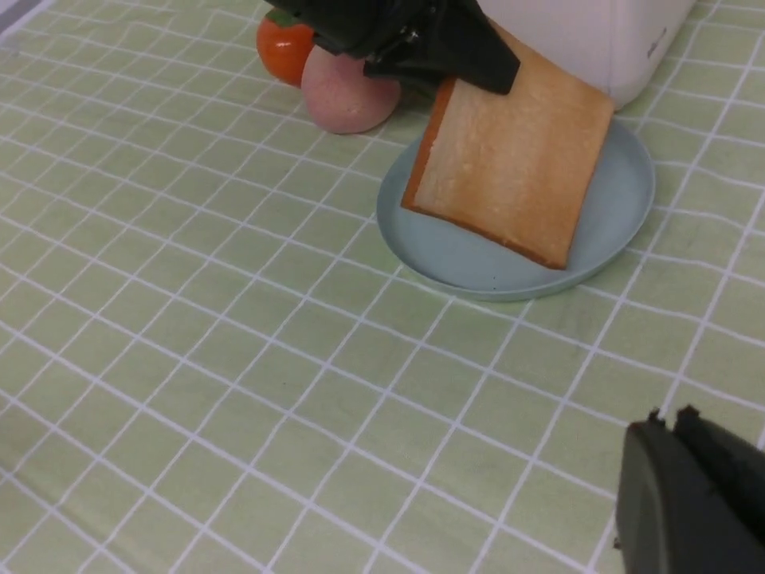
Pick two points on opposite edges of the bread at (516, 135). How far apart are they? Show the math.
True size ≈ 11.4 cm
Opposite edges: (482, 235), (544, 58)
Size in the image = √((544 − 482)² + (235 − 58)²) = 188 px
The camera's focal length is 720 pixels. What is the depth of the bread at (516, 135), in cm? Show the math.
Depth = focal length × true size ÷ size in the image = 720 × 11.4 ÷ 188 = 43.7 cm
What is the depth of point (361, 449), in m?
0.417
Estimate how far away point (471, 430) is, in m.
0.407
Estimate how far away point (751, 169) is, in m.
0.478
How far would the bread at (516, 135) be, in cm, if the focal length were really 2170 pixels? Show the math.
Depth = focal length × true size ÷ size in the image = 2170 × 11.4 ÷ 188 = 131.6 cm
